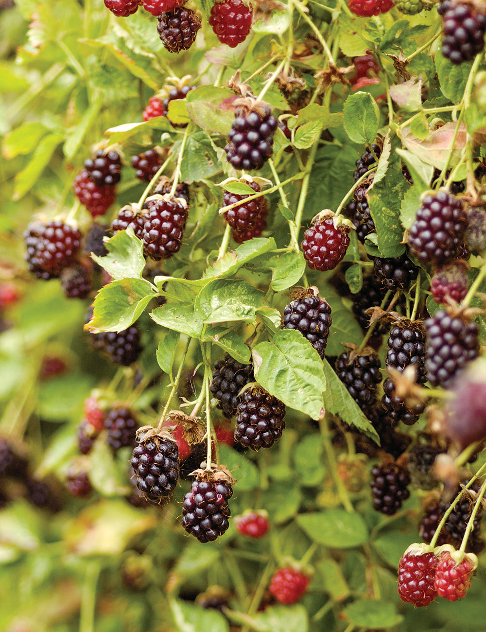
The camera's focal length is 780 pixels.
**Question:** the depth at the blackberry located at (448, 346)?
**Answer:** 256 mm

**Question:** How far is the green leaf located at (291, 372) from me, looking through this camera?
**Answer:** 300 mm

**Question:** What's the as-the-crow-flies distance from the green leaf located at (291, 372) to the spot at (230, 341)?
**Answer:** 29 mm

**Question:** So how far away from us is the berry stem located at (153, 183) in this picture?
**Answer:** 354 mm

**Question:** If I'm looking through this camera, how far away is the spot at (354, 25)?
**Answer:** 341 mm

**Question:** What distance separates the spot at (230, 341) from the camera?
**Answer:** 313 mm

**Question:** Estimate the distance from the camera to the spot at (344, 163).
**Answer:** 368 mm

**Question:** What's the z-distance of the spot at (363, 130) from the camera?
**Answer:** 316 mm

